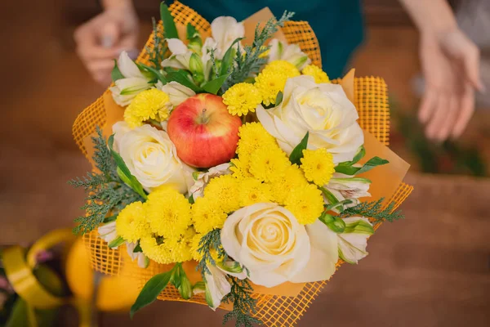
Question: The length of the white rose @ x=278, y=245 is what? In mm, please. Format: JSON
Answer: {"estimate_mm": 107}

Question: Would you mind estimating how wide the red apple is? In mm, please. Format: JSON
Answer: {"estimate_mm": 71}

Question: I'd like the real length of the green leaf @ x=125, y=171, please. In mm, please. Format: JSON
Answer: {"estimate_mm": 70}

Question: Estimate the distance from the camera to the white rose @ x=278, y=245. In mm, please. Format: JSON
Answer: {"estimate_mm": 424}

